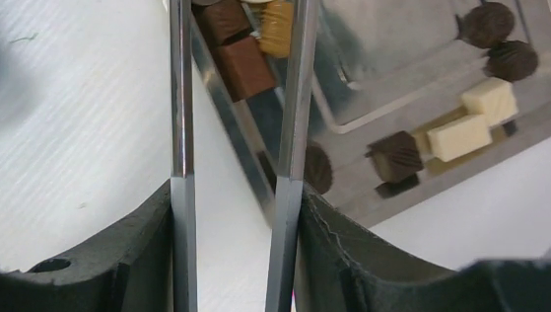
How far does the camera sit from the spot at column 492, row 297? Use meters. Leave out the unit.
0.035
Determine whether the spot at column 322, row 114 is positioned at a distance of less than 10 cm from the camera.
no
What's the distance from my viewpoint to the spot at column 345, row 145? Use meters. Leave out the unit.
0.288
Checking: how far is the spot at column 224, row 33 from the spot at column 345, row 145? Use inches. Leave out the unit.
4.3
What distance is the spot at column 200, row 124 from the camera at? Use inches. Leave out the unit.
10.5
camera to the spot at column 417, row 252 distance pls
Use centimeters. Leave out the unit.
31.4
